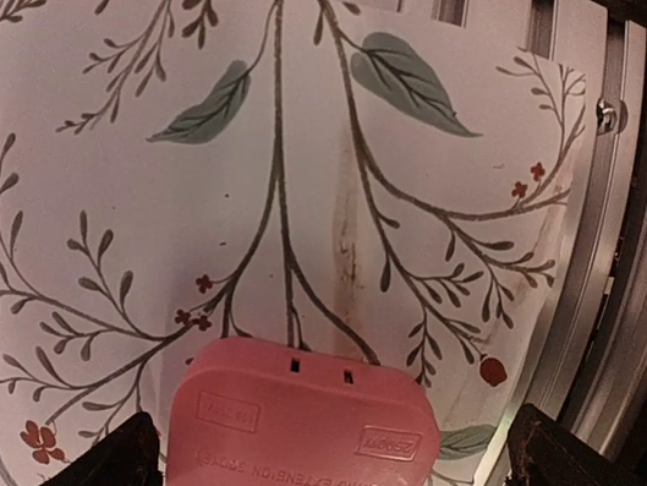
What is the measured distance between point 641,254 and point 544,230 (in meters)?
0.054

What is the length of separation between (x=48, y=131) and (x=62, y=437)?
0.096m

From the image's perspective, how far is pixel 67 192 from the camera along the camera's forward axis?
0.308ft

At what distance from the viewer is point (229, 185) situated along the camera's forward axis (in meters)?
0.094

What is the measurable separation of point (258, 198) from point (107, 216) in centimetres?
4.0

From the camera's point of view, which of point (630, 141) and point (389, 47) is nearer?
point (389, 47)

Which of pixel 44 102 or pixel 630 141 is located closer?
pixel 44 102

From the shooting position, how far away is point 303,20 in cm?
8.6

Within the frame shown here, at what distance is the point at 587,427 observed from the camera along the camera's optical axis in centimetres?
12.1

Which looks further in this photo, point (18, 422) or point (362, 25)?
point (18, 422)

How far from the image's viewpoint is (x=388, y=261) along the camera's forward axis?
0.098 meters

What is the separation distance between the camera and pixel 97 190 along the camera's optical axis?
3.69 inches

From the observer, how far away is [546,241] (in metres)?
0.097

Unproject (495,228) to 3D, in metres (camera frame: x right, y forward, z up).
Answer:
(0.042, 0.096, 0.003)

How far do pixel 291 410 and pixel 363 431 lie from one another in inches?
0.68

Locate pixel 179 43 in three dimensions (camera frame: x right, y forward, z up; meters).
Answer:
(-0.034, 0.087, 0.047)

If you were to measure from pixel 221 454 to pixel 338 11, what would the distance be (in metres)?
0.108

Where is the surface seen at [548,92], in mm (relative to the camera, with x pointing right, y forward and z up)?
(57, 90, 37)

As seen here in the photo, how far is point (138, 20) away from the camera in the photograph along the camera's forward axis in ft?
0.280

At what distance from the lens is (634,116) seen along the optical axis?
108 millimetres

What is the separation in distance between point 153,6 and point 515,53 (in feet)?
0.295
